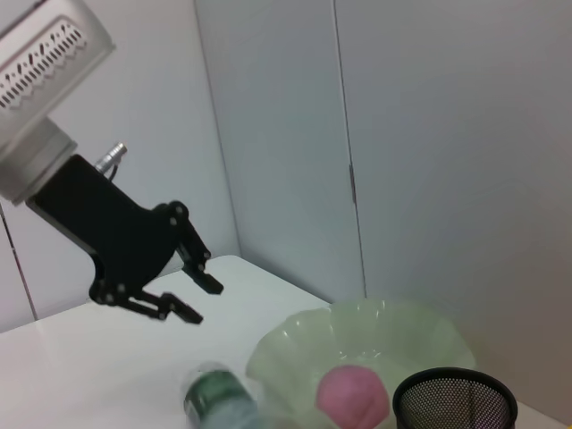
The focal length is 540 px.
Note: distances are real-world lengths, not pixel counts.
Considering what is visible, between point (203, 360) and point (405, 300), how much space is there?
0.255 metres

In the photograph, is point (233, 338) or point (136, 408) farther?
point (233, 338)

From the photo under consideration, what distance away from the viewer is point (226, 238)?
3.316 feet

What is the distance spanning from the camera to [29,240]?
834mm

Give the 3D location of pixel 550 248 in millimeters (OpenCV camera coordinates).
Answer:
(205, 26, 434)

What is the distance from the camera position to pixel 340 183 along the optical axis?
65.9 cm

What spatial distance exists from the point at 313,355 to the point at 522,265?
0.250 metres

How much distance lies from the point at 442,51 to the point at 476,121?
0.067 meters

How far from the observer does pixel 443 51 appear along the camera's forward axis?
18.33 inches

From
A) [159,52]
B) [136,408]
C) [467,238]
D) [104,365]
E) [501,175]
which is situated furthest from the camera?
[159,52]

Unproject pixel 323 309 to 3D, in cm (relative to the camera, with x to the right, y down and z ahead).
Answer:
(3.7, 10.9, 62.7)

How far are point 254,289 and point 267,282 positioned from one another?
2.6cm

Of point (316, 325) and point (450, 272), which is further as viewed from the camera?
point (316, 325)

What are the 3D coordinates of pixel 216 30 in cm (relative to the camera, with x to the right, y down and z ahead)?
(-11.6, -28.4, 83.7)

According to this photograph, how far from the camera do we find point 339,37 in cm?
58.1

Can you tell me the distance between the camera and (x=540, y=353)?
47.5 cm

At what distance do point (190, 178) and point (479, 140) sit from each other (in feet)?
1.950

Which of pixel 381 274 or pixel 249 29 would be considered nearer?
pixel 381 274

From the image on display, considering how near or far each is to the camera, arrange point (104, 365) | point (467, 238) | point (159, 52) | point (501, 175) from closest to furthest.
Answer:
point (501, 175)
point (467, 238)
point (104, 365)
point (159, 52)

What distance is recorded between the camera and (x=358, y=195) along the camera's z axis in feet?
2.077

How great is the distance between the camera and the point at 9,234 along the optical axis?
0.818 meters

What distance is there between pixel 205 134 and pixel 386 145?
1.523ft

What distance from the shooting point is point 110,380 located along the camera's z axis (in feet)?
2.138
